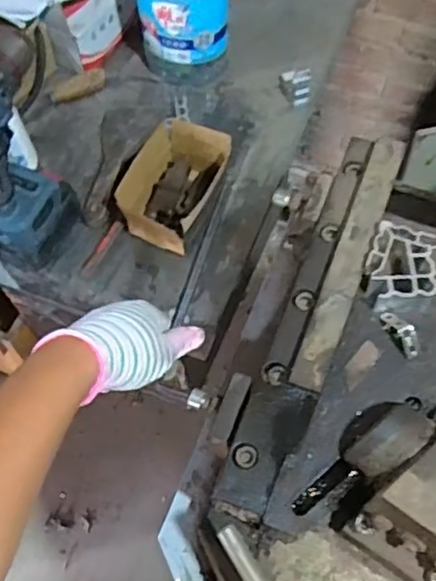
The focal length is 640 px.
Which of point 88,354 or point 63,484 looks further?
point 63,484

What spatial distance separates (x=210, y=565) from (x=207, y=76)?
68.9cm

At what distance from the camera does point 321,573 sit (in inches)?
20.15

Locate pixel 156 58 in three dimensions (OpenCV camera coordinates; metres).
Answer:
(-0.084, -0.312, 0.912)

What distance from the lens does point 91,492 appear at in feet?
4.69

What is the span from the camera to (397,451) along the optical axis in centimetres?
47.7

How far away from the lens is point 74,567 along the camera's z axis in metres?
1.33

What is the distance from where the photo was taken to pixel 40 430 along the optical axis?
40.4 cm

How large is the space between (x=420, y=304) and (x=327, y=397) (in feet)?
0.41

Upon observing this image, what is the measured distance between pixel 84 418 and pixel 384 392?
1065 millimetres

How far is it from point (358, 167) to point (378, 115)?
0.95 metres

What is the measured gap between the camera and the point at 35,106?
929 mm

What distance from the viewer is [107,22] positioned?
925 mm

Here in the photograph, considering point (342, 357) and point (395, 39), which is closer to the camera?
point (342, 357)

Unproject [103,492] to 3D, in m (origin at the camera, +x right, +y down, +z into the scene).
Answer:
(-0.264, 0.466, 1.424)

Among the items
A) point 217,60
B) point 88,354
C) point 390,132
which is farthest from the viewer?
point 390,132

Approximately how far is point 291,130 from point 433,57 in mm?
652

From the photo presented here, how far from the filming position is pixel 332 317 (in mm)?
565

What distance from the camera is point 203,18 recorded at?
84.8 centimetres

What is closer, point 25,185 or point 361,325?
point 361,325

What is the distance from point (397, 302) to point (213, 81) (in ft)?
1.71

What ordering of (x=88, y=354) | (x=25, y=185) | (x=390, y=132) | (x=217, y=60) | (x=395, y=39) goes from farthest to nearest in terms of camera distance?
(x=390, y=132)
(x=395, y=39)
(x=217, y=60)
(x=25, y=185)
(x=88, y=354)

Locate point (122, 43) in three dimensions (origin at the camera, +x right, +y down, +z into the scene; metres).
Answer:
(-0.141, -0.359, 0.985)
